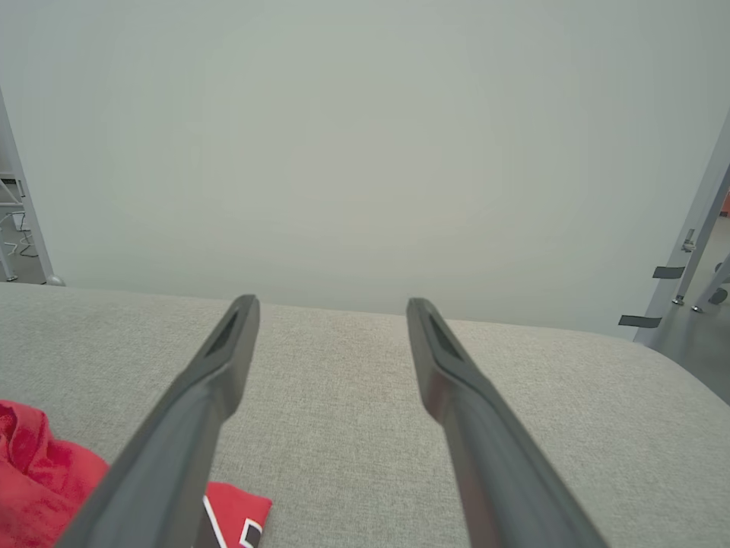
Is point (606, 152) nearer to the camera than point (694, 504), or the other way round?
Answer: Point (694, 504) is nearer the lens.
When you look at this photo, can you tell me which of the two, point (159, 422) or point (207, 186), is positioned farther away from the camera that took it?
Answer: Point (207, 186) is further away.
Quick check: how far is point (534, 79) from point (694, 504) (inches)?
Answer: I get 20.0 inches.
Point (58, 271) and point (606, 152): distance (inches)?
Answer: It comes to 42.2 inches.
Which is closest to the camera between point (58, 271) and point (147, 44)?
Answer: Point (147, 44) is nearer.
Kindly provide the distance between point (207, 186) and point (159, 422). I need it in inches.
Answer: ~26.0 inches
